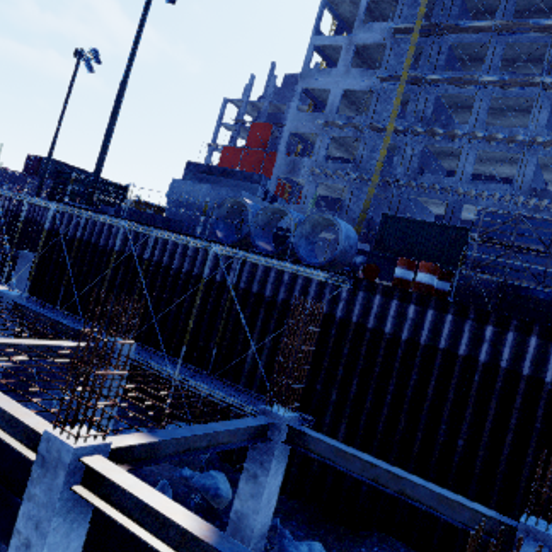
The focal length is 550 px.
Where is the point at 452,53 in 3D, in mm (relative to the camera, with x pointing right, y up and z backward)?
(13963, 17631, -41874)

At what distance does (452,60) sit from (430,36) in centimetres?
288

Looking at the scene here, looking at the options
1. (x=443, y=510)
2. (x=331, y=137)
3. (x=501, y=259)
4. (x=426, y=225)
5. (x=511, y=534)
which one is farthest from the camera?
(x=331, y=137)

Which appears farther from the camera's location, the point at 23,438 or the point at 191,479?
the point at 191,479

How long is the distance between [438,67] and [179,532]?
4100cm

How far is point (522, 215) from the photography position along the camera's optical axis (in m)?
14.1

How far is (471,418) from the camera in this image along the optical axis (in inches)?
524

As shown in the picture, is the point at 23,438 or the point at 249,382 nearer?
the point at 23,438

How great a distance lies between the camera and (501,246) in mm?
14332

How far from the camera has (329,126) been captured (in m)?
44.1

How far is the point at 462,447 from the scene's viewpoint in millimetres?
13314

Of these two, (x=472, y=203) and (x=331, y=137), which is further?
(x=331, y=137)

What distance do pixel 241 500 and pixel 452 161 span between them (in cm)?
3847

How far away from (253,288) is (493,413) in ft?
25.3

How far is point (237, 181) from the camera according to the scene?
76.2 ft

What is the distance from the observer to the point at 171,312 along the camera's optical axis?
18.8 m

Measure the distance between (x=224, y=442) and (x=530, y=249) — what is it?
9.30 m

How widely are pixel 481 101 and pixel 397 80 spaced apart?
663 cm

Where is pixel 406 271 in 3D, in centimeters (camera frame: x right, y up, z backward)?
(376, 16, -1561)

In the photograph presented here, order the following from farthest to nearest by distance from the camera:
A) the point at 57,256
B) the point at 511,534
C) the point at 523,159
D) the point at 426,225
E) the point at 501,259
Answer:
the point at 523,159
the point at 426,225
the point at 57,256
the point at 501,259
the point at 511,534

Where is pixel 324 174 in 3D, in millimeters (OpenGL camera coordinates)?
(3978, 8310, -43715)

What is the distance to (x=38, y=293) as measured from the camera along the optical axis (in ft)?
74.6

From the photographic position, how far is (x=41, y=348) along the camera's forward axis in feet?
40.1
